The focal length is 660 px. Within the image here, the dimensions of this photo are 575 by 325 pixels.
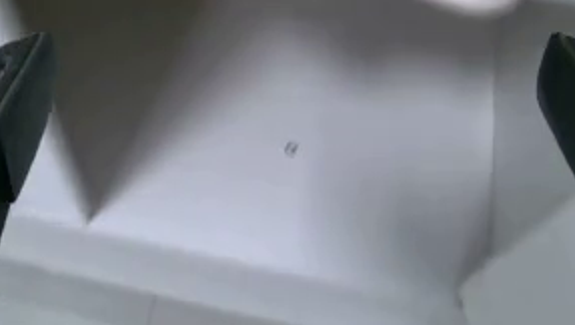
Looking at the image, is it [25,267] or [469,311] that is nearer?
[469,311]

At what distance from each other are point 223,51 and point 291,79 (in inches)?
2.20

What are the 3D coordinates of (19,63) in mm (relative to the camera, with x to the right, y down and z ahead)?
(-46, -17, 108)

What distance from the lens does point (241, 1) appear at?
50.3cm

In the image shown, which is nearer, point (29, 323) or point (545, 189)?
point (545, 189)

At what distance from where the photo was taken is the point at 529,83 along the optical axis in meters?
0.413

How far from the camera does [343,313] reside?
57.1 centimetres

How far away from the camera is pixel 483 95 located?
0.486 metres

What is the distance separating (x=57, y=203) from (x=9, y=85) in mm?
317

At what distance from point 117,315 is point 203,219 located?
0.588 feet

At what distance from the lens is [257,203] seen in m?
0.449

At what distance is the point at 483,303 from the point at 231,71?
232 mm

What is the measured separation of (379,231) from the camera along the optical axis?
44.8 centimetres

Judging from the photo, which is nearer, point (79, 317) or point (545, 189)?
point (545, 189)

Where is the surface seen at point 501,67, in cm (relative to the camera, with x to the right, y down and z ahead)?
(15.4, -7.0, 47.3)

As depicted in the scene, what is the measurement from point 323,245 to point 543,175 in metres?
0.147

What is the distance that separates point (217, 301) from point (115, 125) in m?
0.194

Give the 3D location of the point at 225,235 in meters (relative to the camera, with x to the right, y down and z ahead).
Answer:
(-0.042, 0.047, 0.440)

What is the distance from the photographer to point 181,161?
1.488 ft

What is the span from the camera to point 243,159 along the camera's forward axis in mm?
458

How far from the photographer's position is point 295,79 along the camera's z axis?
1.583 feet
